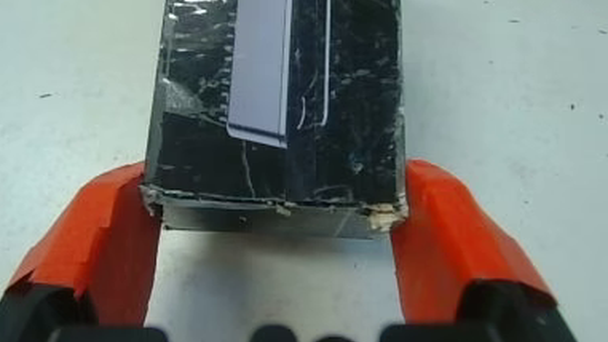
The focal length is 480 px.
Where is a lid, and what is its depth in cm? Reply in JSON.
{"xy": [280, 27], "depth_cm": 11.2}
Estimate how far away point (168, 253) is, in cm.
13.7
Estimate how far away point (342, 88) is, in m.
0.109
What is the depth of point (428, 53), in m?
0.187
